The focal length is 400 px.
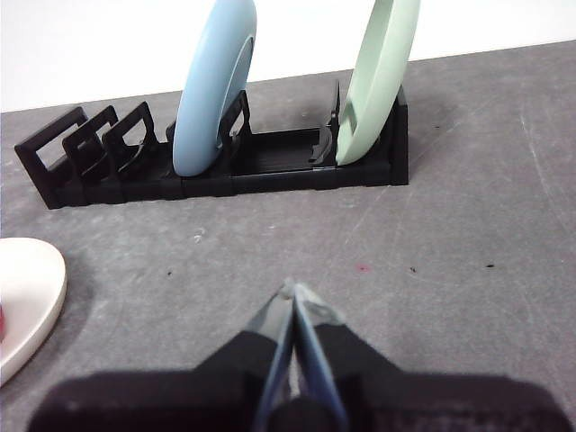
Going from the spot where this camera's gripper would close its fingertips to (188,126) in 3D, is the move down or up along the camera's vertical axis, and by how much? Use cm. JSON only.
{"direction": "up", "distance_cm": 10.3}

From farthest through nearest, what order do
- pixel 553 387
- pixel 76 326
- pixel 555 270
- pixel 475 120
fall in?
pixel 475 120 → pixel 76 326 → pixel 555 270 → pixel 553 387

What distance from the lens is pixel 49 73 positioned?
30.51 inches

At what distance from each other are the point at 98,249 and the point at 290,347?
323 mm

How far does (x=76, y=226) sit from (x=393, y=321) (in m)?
0.337

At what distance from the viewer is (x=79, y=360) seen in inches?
10.96

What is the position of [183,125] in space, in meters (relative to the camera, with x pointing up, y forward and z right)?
(0.078, 0.355, -0.098)

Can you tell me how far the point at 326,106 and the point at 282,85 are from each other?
149 millimetres

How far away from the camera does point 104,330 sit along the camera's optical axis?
0.297 m

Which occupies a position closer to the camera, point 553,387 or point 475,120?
point 553,387

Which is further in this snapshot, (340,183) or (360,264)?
(340,183)

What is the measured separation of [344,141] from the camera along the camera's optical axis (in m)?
0.402

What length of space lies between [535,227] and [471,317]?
0.361 ft

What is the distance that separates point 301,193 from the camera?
16.16 inches

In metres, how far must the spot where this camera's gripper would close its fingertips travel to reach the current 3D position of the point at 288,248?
0.209

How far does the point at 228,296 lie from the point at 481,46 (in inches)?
24.46

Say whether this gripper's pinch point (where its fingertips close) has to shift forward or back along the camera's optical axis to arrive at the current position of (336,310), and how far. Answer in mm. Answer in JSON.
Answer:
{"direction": "forward", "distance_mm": 146}

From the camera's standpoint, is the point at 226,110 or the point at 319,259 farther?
the point at 226,110

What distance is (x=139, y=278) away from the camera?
34.0 cm

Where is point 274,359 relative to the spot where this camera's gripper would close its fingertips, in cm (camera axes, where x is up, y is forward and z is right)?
(-0.4, -4.9, -0.4)

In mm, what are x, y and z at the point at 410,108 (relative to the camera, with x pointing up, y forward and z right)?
(142, 543, 154)

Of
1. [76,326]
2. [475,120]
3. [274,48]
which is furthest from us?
[274,48]

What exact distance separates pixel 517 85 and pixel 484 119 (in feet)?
0.384

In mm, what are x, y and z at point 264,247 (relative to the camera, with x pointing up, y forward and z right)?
(-29, 348, -27)

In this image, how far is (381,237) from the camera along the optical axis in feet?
1.103

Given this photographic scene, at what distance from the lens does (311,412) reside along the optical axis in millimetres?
97

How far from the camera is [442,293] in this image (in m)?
0.277
